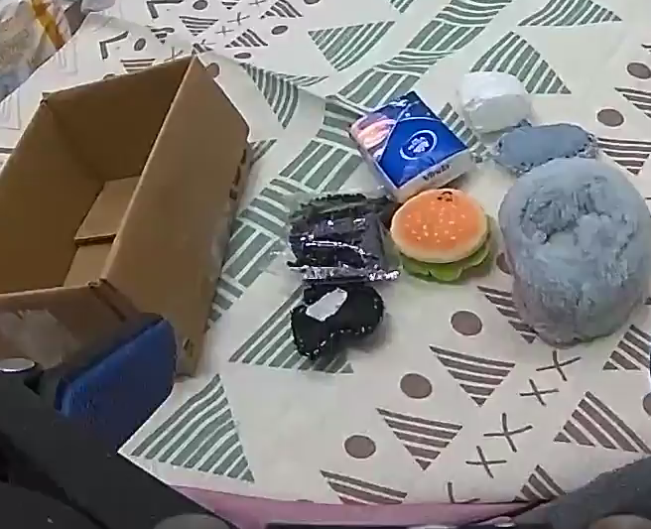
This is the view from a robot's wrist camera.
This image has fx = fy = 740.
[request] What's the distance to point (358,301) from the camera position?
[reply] 41.8 centimetres
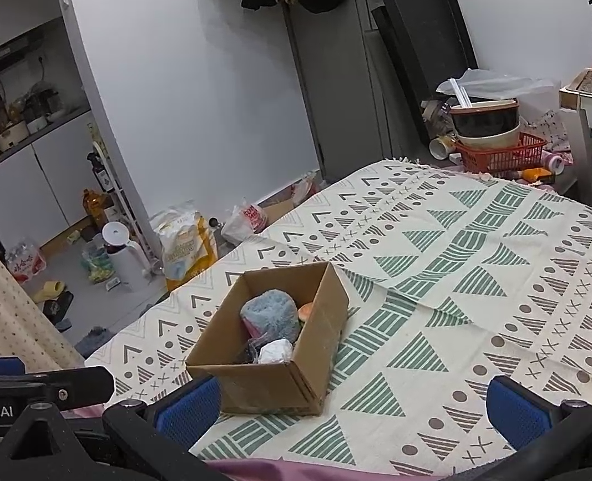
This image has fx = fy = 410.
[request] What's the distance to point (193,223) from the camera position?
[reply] 156.9 centimetres
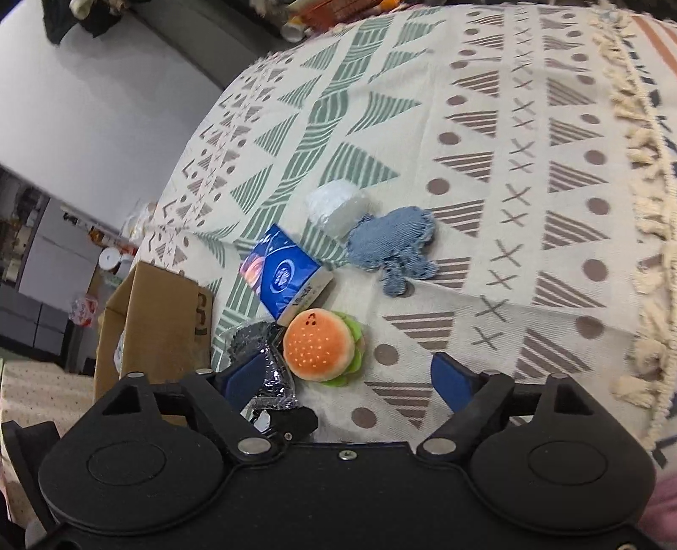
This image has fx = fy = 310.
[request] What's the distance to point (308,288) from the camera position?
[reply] 21.8 centimetres
